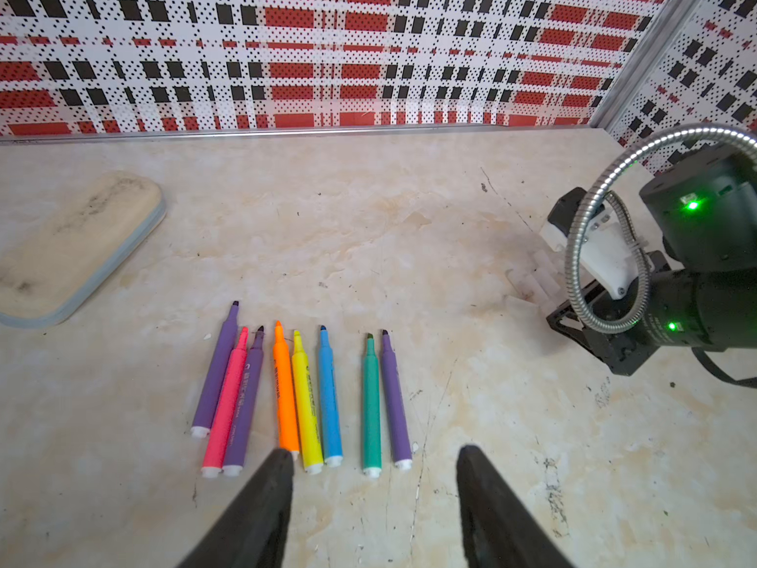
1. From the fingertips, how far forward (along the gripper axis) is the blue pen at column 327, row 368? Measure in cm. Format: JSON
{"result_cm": 18.2}
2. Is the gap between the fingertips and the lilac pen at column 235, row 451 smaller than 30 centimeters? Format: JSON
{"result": true}
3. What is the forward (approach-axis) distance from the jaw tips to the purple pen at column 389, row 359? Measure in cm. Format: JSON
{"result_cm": 19.8}
